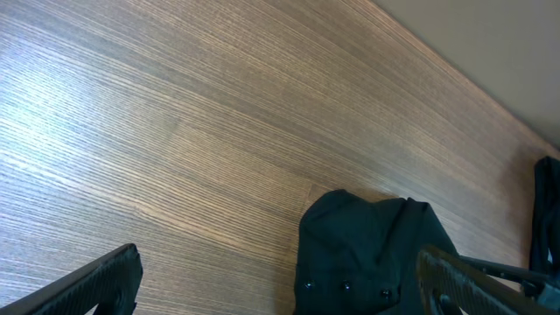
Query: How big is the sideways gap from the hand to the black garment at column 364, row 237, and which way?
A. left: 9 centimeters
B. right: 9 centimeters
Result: B
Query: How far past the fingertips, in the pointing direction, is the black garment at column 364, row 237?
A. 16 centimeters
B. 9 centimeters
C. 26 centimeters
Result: A
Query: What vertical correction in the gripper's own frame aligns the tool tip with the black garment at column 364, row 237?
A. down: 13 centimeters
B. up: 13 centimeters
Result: A
